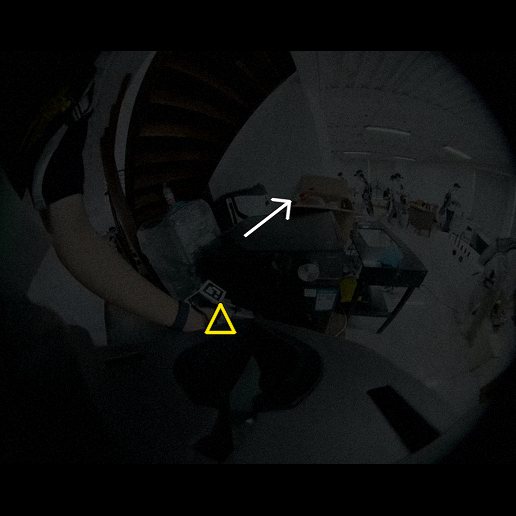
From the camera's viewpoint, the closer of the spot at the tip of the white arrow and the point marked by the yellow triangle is the point marked by the yellow triangle.
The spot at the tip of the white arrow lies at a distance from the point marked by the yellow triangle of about 1657 mm.
